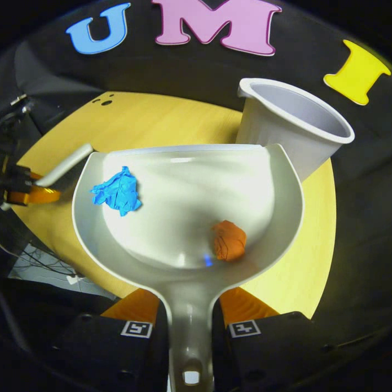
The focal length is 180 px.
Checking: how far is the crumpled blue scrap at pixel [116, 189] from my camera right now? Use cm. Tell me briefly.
The range from the camera to the crumpled blue scrap at pixel [116, 189] is 17 cm.
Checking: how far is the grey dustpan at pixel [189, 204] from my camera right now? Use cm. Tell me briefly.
The range from the camera to the grey dustpan at pixel [189, 204] is 17 cm.
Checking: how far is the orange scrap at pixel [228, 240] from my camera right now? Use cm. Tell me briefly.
The range from the camera to the orange scrap at pixel [228, 240] is 14 cm.
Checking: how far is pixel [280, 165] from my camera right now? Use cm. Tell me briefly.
The range from the camera to pixel [280, 165] is 16 cm.
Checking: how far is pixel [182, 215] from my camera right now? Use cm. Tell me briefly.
The range from the camera to pixel [182, 215] is 16 cm.
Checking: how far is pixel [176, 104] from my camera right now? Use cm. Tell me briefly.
The range from the camera to pixel [176, 104] is 35 cm.
